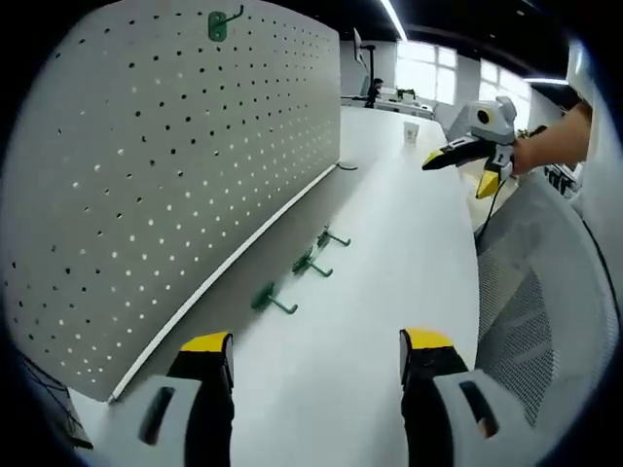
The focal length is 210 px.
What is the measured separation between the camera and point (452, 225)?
33.3 centimetres

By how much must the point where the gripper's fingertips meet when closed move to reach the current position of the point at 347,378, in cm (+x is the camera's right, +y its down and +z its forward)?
(3.4, 8.9, 4.3)

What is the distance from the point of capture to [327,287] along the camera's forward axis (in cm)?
25.2

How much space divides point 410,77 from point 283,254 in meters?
5.853

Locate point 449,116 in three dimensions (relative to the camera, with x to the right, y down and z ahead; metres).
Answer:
(3.460, -3.143, 3.765)

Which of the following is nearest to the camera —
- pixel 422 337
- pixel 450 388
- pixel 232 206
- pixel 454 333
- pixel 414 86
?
pixel 450 388

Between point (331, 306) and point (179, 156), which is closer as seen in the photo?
point (179, 156)

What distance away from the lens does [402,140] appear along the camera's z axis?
0.756 metres

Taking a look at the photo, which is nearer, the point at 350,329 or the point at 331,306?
the point at 350,329

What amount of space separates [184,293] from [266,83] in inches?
11.86

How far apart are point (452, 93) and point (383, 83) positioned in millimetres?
1923

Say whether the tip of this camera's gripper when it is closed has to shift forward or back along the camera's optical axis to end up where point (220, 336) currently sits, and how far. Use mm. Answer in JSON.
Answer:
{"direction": "back", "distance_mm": 32}

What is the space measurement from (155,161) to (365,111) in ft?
5.646

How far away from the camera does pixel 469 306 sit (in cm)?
20.8

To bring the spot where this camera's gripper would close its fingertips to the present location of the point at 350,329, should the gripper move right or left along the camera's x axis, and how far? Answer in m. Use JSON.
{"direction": "right", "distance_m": 0.042}

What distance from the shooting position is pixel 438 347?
0.258 feet

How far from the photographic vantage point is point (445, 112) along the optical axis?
376.2cm

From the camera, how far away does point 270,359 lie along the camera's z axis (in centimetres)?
18.5

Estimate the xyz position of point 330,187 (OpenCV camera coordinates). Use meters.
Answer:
(0.034, -0.111, 0.440)

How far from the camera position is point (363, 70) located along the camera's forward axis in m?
3.601

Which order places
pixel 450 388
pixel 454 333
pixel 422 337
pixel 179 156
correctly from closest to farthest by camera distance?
1. pixel 450 388
2. pixel 422 337
3. pixel 179 156
4. pixel 454 333

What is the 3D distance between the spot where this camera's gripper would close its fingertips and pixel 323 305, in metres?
0.113

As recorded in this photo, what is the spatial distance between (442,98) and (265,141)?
5.932 metres

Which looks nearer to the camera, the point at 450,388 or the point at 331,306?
the point at 450,388

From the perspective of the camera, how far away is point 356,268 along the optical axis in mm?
273

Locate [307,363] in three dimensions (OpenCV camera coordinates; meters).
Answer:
(-0.008, 0.128, 0.182)

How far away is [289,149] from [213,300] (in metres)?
0.265
